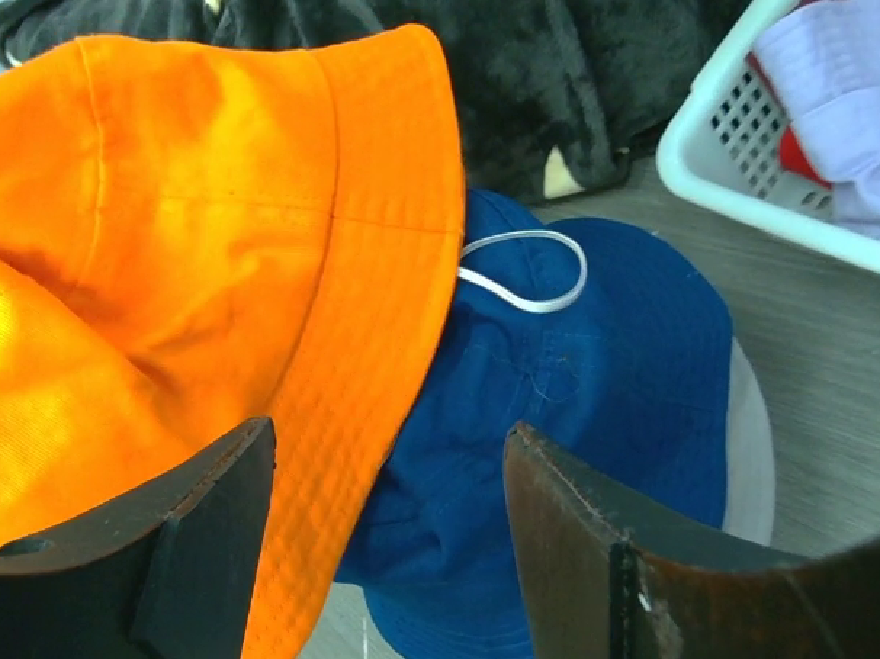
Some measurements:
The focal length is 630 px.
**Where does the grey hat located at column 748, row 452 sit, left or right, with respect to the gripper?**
Right

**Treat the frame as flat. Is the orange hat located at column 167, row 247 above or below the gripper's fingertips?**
Above

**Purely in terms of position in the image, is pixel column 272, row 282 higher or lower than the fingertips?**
Higher

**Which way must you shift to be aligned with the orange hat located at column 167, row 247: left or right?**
Left

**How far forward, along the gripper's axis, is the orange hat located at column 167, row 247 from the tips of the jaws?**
7.0 centimeters

